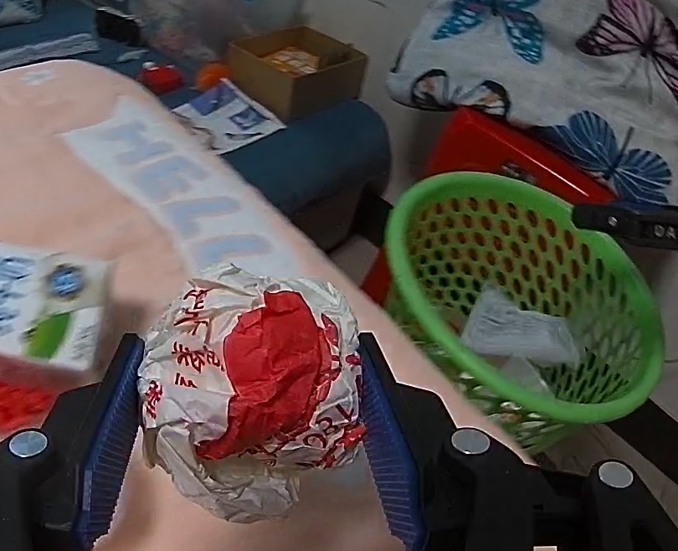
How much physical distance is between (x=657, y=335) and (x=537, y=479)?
0.396 meters

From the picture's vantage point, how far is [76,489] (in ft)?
0.215

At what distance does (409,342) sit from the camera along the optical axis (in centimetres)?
32.6

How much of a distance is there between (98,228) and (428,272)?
1.109 ft

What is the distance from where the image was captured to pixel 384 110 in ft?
3.860

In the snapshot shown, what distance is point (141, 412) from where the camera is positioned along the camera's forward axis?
9.8 cm

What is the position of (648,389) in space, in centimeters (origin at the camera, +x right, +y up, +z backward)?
(24.3, -9.3, -34.2)

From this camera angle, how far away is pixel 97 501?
0.070 meters

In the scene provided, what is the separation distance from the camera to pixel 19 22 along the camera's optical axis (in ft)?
3.974

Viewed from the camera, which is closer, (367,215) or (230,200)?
(230,200)

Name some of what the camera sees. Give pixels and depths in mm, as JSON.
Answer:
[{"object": "crumpled red-and-white wrapper", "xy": [254, 387], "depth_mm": 91}, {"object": "milk carton", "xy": [7, 307], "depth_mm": 208}, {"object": "green basket", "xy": [614, 384], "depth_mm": 405}]

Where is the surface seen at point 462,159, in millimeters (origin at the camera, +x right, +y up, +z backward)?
(186, 165, -734)

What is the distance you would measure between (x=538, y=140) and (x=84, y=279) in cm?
64.4

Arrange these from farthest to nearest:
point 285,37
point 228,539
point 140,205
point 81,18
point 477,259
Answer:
1. point 81,18
2. point 285,37
3. point 477,259
4. point 140,205
5. point 228,539

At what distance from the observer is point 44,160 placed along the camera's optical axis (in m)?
0.361

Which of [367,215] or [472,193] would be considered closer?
[472,193]

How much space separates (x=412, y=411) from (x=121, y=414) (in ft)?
0.177

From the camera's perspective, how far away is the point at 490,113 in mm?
704
